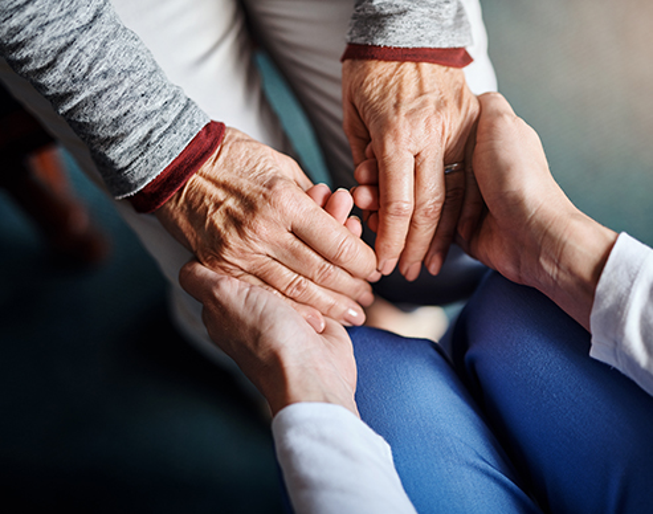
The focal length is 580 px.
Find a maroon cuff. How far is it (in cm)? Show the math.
Location: (409, 54)
Endpoints: (345, 52), (473, 60)
Apparent span = sqrt((473 - 345)^2 + (60 - 52)^2) = 128 px
Actual span: about 9.0 cm
Depth = focal length * actual span / apparent span = 580 * 9.0 / 128 = 40.8 cm
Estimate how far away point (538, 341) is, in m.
0.355
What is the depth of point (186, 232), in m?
0.395
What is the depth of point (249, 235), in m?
0.378
